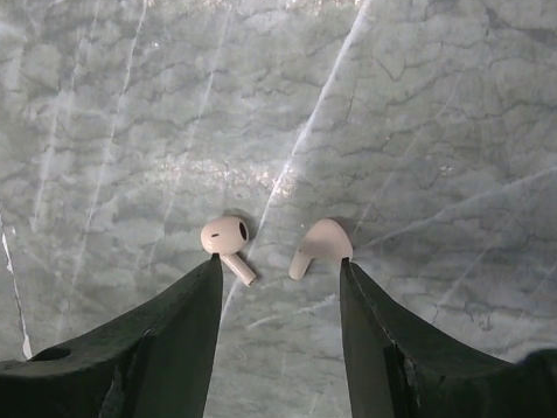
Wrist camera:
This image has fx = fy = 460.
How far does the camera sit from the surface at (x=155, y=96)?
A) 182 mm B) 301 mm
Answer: A) 182 mm
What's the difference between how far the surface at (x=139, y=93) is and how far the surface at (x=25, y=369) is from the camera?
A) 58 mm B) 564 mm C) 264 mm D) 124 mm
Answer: D) 124 mm
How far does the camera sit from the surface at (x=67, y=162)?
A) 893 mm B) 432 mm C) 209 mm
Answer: C) 209 mm
